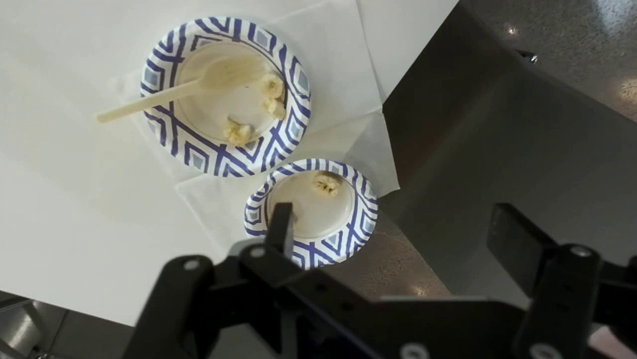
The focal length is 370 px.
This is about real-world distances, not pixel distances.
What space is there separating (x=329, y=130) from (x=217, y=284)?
30.8 centimetres

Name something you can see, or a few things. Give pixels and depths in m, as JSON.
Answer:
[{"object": "fork", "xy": [200, 85], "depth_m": 0.351}, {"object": "white napkin", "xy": [331, 75], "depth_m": 0.372}]

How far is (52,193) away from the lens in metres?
0.398

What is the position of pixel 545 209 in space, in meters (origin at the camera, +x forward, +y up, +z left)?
(0.562, -0.044, -0.346)

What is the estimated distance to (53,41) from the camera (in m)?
0.328

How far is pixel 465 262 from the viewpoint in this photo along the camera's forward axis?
0.638m

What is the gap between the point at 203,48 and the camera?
0.339 metres

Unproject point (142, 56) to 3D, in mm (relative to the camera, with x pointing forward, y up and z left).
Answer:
(342, 116, 167)

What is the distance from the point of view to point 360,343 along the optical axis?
0.235 ft

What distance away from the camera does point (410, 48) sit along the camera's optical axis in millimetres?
371

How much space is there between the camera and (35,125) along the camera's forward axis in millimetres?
362

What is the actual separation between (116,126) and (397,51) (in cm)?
29.5

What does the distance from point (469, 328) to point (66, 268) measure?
50.8cm

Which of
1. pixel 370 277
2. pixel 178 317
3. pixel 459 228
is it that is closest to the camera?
pixel 178 317

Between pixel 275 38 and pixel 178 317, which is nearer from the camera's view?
pixel 178 317

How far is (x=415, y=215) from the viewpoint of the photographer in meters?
0.748

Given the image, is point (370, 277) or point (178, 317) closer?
point (178, 317)

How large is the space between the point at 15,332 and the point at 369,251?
1.408 meters
